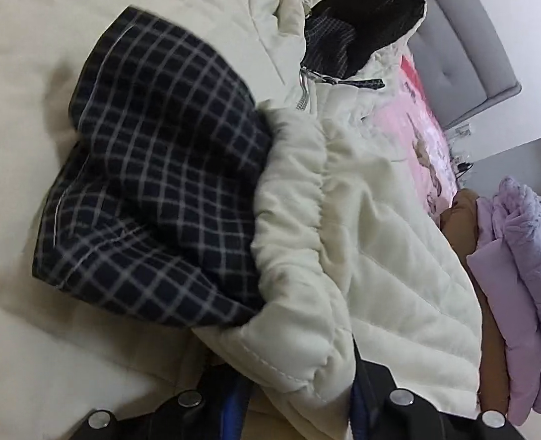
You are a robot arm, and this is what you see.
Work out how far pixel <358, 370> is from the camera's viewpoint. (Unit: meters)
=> 0.085m.
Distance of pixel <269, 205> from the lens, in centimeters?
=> 10.0cm.
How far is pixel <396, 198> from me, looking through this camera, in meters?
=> 0.121m.
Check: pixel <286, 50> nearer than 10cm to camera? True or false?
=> False.
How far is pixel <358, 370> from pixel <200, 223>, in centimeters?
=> 6.6cm.
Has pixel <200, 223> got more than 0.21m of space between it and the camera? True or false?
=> False.
